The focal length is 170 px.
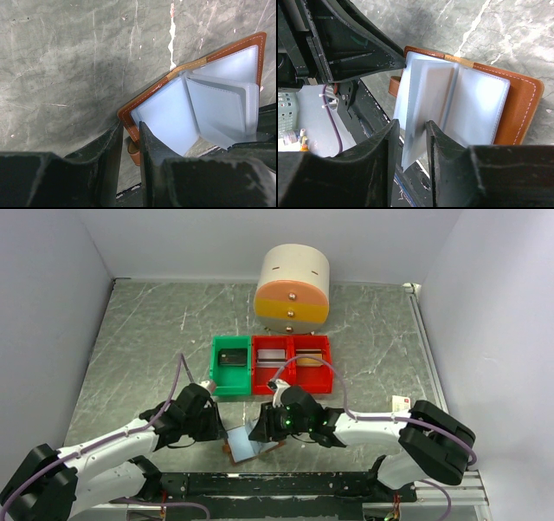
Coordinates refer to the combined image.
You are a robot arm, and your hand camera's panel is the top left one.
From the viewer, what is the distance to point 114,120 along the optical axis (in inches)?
6.11

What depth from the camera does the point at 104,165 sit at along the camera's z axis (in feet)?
0.205

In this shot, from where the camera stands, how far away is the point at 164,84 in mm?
159

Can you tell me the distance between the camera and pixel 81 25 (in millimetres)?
113

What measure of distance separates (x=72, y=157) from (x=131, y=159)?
12.4 cm

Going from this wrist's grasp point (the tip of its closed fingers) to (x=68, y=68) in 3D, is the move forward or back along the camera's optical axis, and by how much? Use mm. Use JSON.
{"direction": "back", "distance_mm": 30}

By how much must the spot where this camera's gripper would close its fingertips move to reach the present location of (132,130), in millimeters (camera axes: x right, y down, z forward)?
(-6, 6, 11)

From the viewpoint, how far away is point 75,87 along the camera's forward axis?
0.127m

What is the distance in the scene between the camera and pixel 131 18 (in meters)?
0.126

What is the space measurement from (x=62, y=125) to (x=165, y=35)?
114mm

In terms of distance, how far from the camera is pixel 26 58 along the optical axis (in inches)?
4.16

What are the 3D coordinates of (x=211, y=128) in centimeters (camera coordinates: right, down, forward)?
(7.7, 2.5, 17.7)

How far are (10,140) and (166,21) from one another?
0.495 feet

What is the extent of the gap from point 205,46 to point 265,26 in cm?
9.8

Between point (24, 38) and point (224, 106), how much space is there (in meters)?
0.155

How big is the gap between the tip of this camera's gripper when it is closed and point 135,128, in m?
0.013

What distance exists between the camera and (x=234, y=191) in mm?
30

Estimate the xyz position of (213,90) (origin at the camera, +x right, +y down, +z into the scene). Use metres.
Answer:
(0.065, -0.012, 0.144)

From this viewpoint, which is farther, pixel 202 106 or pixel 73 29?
pixel 202 106

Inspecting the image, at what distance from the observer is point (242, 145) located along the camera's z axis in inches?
5.56

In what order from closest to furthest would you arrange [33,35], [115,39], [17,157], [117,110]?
[17,157] < [33,35] < [115,39] < [117,110]

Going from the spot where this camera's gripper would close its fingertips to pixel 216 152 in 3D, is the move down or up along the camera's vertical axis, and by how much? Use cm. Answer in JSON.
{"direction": "down", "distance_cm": 5.7}

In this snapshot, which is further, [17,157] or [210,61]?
[210,61]

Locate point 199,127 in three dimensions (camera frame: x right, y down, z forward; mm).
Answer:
(71, 26, 193)

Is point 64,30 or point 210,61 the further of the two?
point 210,61

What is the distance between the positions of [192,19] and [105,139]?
12.9 cm

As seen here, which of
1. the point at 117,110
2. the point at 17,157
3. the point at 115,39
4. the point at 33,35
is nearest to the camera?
the point at 17,157
